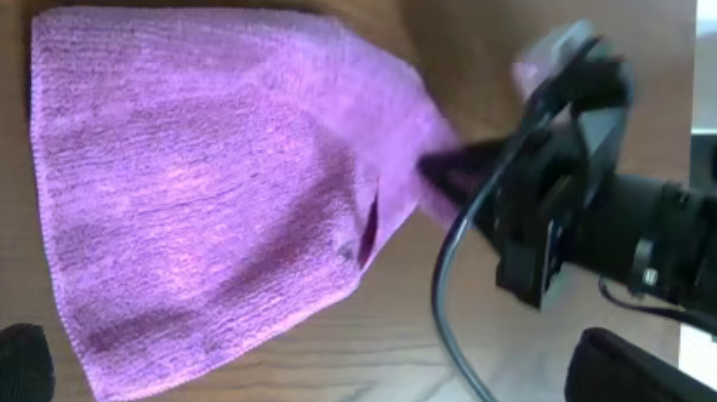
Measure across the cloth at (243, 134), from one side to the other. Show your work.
True span ≈ 17.7 cm
Edge pixels: (229, 8), (266, 339)
Apparent span = √((266 - 229)² + (339 - 8)²) = 333 px
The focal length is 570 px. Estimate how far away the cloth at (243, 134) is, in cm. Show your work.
Depth = focal length × true span / apparent span = 570 × 17.7 / 333 = 30.3 cm
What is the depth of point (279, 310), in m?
0.312
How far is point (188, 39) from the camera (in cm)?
26.4
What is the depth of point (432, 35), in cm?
42.9
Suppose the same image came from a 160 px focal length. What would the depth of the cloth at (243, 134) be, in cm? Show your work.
Depth = focal length × true span / apparent span = 160 × 17.7 / 333 = 8.5 cm
